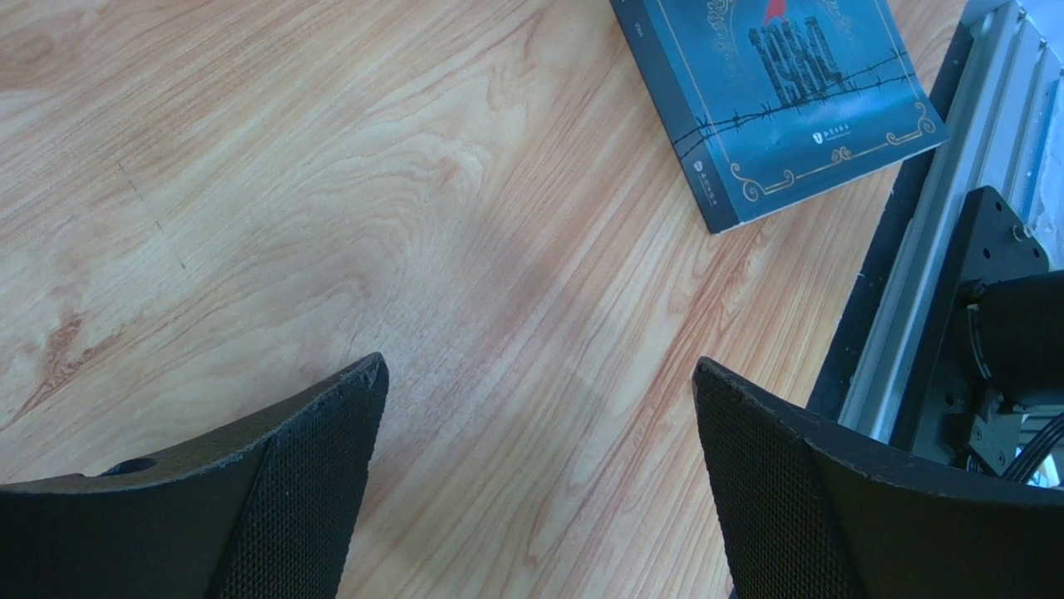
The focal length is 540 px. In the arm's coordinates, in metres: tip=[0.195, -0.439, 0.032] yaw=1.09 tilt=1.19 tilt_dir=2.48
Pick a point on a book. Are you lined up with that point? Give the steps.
Book: pixel (795, 109)
Where the gripper would land if lowered vertically: (505, 383)
Gap right in the image ≈ 0.123 m
Gap up in the image ≈ 0.125 m
Image right, in the arm's axes = (cos(yaw), sin(yaw)) = (cos(1.09), sin(1.09)) = (0.462, 0.887)
Image up, in the arm's axes = (-sin(yaw), cos(yaw)) = (-0.887, 0.462)
Move = gap right · image right + gap up · image up = 0.123 · (0.462, 0.887) + 0.125 · (-0.887, 0.462) = (-0.054, 0.167) m
New position = tip + move = (0.195, -0.439) + (-0.054, 0.167) = (0.141, -0.272) m
Length of the move = √((-0.054)² + 0.167²) = 0.176 m
Lined up (within 0.02 m)? 0.176 ≥ 0.02, so no
